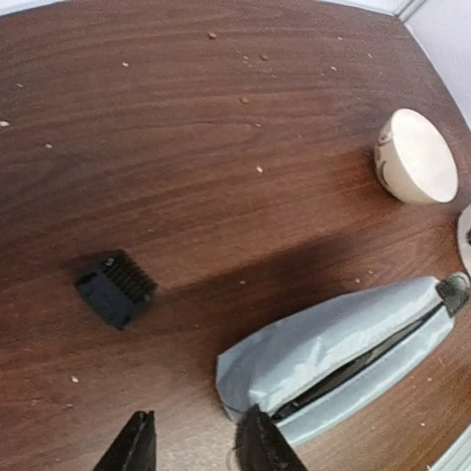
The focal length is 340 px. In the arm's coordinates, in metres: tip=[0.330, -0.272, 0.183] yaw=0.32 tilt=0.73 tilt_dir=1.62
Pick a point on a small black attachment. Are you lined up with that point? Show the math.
Small black attachment: pixel (118, 289)
Spot straight below the gripper: (149, 377)
Gap right in the image ≈ -0.026 m
Gap up in the image ≈ 0.067 m
Image right, in the arm's axes = (cos(yaw), sin(yaw)) = (cos(0.32), sin(0.32)) = (0.949, 0.315)
Image up, in the arm's axes = (-sin(yaw), cos(yaw)) = (-0.315, 0.949)
Move = gap right × image right + gap up × image up = -0.026 × (0.949, 0.315) + 0.067 × (-0.315, 0.949) = (-0.046, 0.055) m
Goal = tip + move = (0.330, -0.272) + (-0.046, 0.055) = (0.284, -0.217) m
Distance to move = √((-0.046)² + 0.055²) = 0.072 m
Lined up (within 0.02 m)? 0.072 ≥ 0.02, so no
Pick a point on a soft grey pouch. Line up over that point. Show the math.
Soft grey pouch: pixel (320, 363)
Spot straight below the gripper: (149, 377)
Gap right in the image ≈ 0.094 m
Gap up in the image ≈ 0.012 m
Image right, in the arm's axes = (cos(yaw), sin(yaw)) = (cos(0.32), sin(0.32)) = (0.949, 0.315)
Image up, in the arm's axes = (-sin(yaw), cos(yaw)) = (-0.315, 0.949)
Move = gap right × image right + gap up × image up = 0.094 × (0.949, 0.315) + 0.012 × (-0.315, 0.949) = (0.085, 0.041) m
Goal = tip + move = (0.330, -0.272) + (0.085, 0.041) = (0.415, -0.231) m
Distance to move = √(0.085² + 0.041²) = 0.094 m
Lined up already (within 0.02 m)? 0.094 ≥ 0.02, so no
